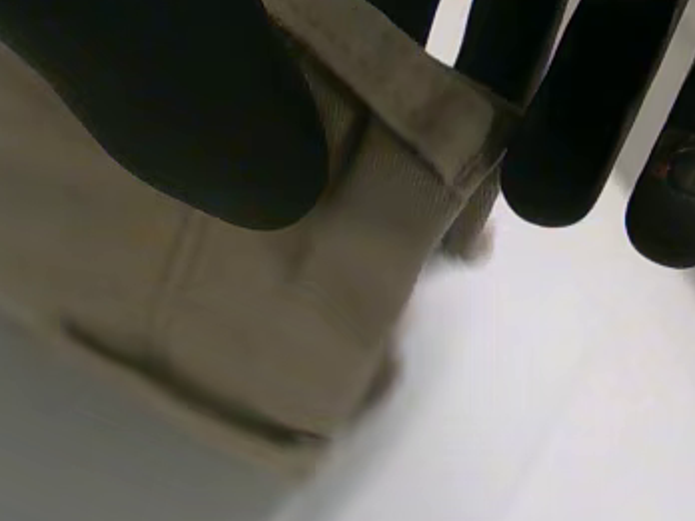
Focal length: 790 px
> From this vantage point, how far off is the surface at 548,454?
The camera is 42.3 cm from the surface at 548,454.
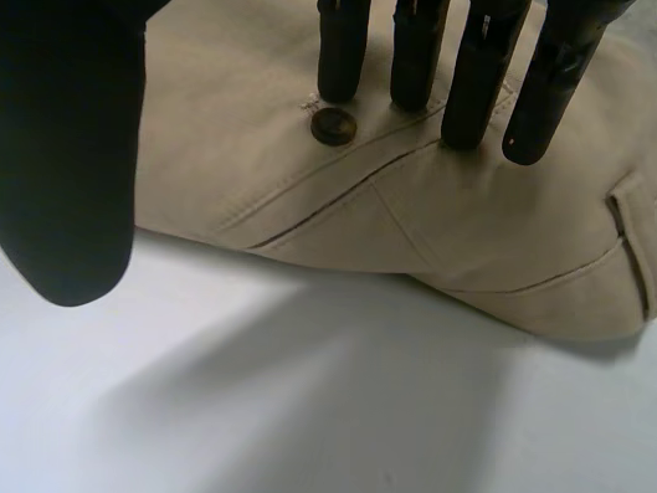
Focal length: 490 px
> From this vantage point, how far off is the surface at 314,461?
The camera is 21.8 cm from the surface at 314,461.
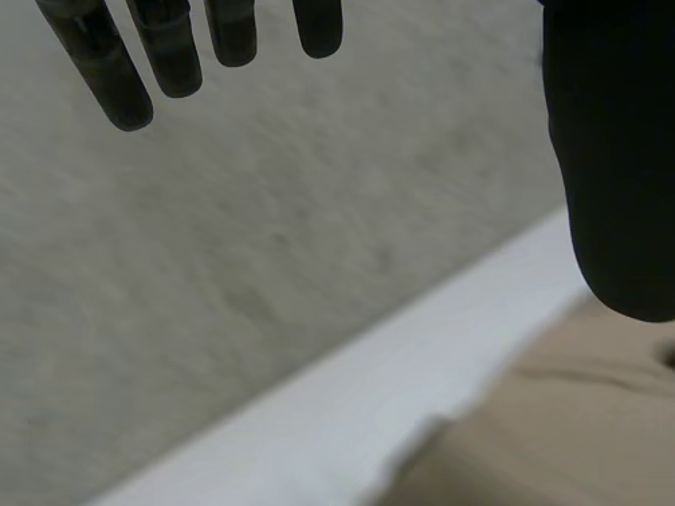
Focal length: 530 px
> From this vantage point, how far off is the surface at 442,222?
The camera is 71.5 cm from the surface at 442,222.
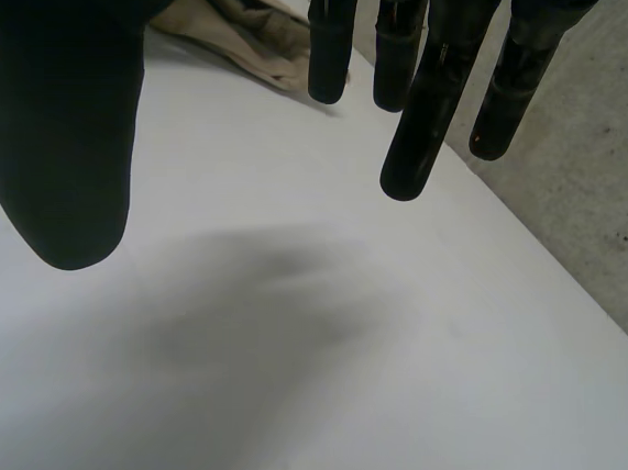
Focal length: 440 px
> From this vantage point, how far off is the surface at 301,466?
The camera is 23.2 cm from the surface at 301,466.
